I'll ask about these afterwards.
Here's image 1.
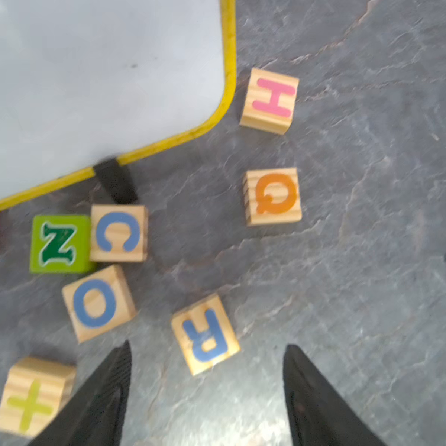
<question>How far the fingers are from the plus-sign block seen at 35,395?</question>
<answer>roughly 99 millimeters</answer>
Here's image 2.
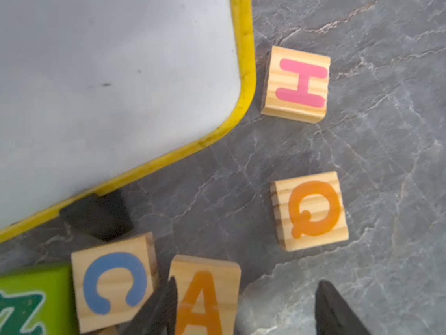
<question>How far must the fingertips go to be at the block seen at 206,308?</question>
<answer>The gap is 23 millimeters.</answer>
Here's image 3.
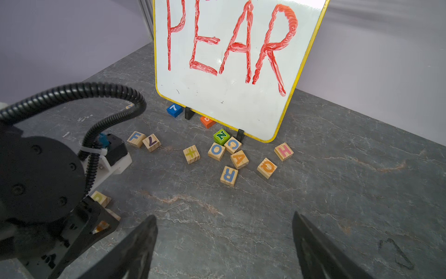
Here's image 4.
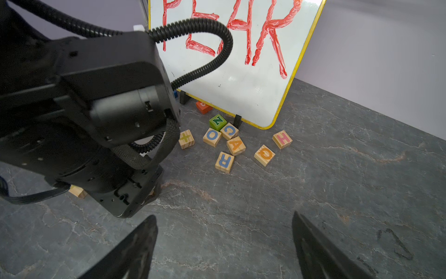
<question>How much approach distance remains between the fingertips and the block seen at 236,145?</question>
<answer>Roughly 220 millimeters ahead of the tips.</answer>
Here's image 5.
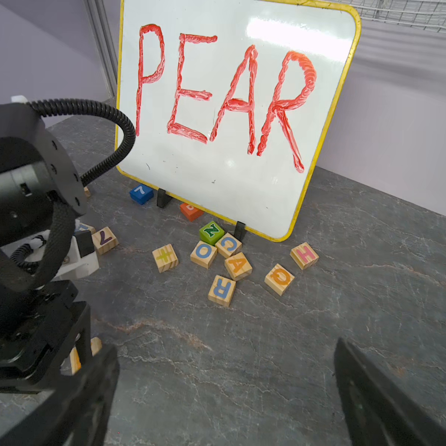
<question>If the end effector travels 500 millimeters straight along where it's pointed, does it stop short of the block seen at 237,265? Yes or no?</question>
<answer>No</answer>
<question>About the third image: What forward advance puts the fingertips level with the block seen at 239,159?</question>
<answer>The block seen at 239,159: 223 millimeters.</answer>
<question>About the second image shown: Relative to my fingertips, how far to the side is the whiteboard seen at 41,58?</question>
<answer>Estimate: 48 millimeters to the left.</answer>
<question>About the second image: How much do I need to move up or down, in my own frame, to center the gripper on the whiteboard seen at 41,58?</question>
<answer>About 77 millimeters up.</answer>
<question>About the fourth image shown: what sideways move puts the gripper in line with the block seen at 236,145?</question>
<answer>Approximately 23 millimeters to the right.</answer>
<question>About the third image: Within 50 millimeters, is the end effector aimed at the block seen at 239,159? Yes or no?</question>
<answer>No</answer>
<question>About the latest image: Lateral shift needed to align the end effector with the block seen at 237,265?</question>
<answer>17 millimeters to the right, approximately.</answer>
